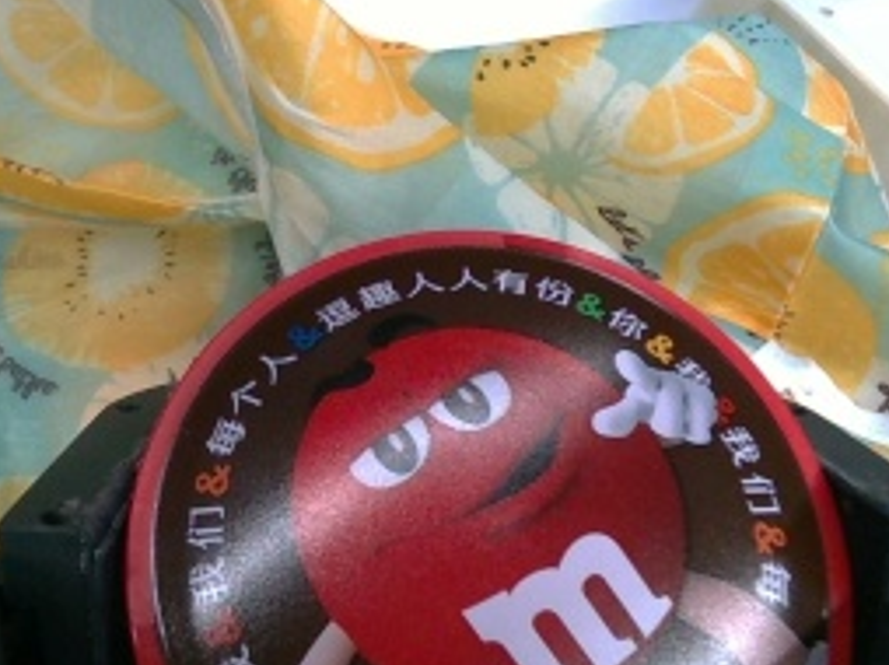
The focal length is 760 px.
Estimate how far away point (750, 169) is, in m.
0.122
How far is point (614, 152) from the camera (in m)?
0.131
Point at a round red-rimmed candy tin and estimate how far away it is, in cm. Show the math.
Pixel: (488, 551)
Edges: (130, 520), (833, 514)
Size in the image = √((833 − 130)² + (520 − 514)²) = 703 px
Actual size ≈ 6.7 cm
Distance from the camera = focal length × actual size / size in the image = 760 × 6.7 / 703 = 7.2 cm
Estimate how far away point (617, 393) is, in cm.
7.5
